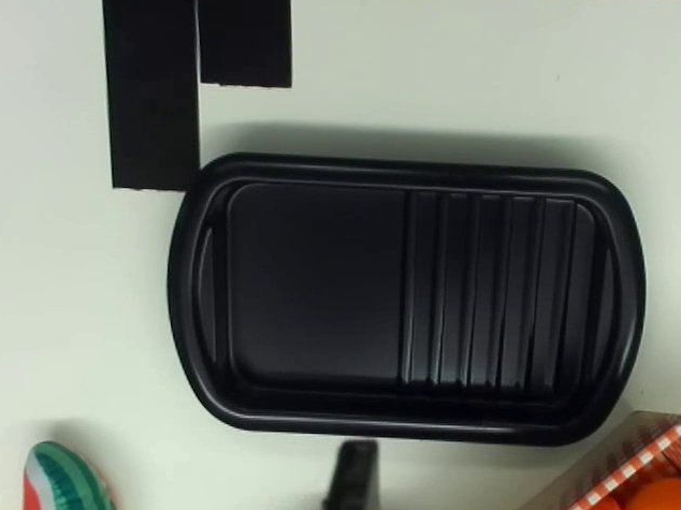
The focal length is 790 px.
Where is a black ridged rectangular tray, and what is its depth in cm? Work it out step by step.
Location: (405, 296)
Endpoints: (168, 287), (642, 312)
Span in pixels = √((642 - 168)² + (312 - 287)²) = 475 px
Physical span ≈ 25.8 cm
Depth = focal length × physical span / span in pixels = 790 × 25.8 / 475 = 42.9 cm
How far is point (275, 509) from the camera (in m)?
0.490
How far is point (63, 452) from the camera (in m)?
0.464
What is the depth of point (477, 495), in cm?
48.3
